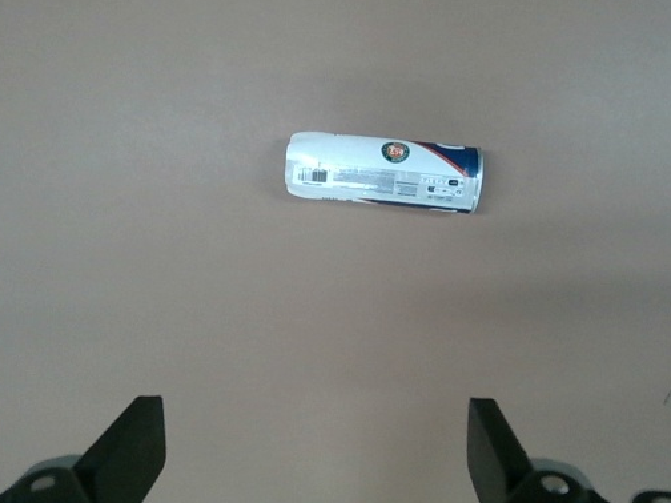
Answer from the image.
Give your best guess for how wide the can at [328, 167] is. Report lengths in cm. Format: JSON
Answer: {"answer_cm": 6.9}
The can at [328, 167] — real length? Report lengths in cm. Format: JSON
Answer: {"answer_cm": 21.1}
